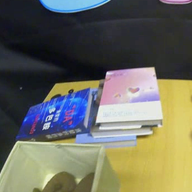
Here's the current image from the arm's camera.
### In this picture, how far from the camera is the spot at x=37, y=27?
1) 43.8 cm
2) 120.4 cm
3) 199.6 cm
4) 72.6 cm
4

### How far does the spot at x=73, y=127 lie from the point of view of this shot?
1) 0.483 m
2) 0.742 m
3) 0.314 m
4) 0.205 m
1

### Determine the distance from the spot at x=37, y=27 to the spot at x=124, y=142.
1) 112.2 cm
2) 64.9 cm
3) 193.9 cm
2

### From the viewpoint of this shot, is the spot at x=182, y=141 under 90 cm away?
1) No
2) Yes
2

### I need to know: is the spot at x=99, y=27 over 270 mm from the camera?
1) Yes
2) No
1

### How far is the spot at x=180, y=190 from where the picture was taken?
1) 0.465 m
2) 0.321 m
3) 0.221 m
2

